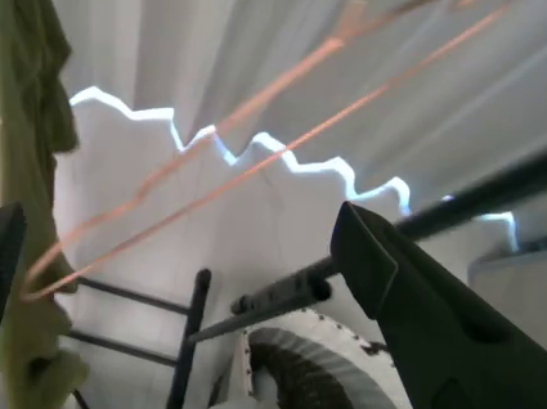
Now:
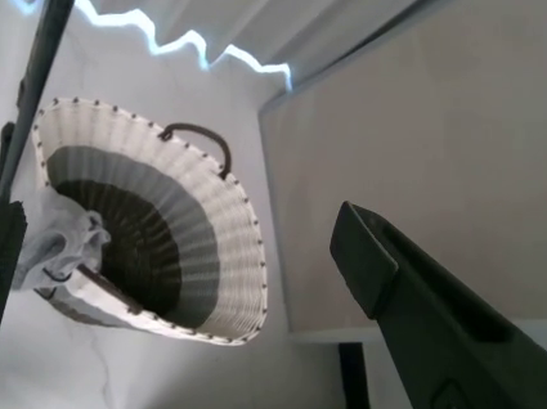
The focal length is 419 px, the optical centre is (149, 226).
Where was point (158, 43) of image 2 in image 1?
[358, 190]
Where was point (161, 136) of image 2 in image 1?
[366, 350]
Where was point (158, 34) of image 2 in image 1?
[360, 181]
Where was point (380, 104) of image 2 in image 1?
out of view
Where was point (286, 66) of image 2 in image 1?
[510, 214]
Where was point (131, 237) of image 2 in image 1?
[310, 400]
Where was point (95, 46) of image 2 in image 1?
[292, 193]
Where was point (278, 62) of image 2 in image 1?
[501, 211]
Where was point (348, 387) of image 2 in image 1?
out of view
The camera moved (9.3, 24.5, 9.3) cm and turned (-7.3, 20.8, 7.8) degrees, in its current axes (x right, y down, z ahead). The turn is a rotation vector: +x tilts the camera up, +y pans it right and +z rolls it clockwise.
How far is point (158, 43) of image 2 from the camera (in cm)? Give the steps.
Same point in image 1: (358, 190)
Lens distortion: small
Without the rotation = (358, 190) rotated by (7.3, -20.8, -7.8) degrees = (184, 125)
Disparity in y = 125 − 43 = 82 px
Pixels from centre = 125 − 226 = -101 px
Depth = (focal length × move down − pixels from centre × move ahead) ÷ disparity = (419 × 24.5 − (-101) × 9.3) ÷ 82 = (10265.5 − (-939.3)) ÷ 82 = 11204.8 ÷ 82 = 136.6 cm
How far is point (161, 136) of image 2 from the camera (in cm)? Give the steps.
Same point in image 1: (366, 350)
Lens distortion: small
Without the rotation = (366, 350) rotated by (7.3, -20.8, -7.8) degrees = (204, 266)
Disparity in y = 266 − 136 = 130 px
Pixels from centre = 266 − 226 = 40 px
Depth = (focal length × move down − pixels from centre × move ahead) ÷ disparity = (419 × 24.5 − 40 × 9.3) ÷ 130 = (10265.5 − 372) ÷ 130 = 9893.5 ÷ 130 = 76.1 cm
